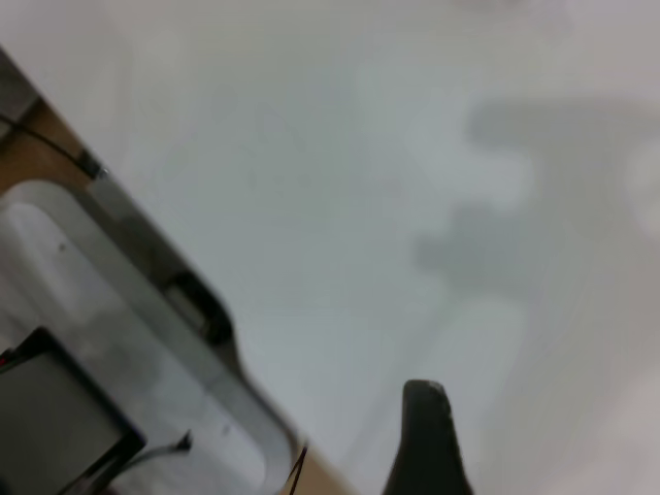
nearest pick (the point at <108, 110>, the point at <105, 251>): The point at <108, 110>
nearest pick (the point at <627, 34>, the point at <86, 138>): The point at <627, 34>
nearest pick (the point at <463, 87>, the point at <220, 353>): The point at <463, 87>
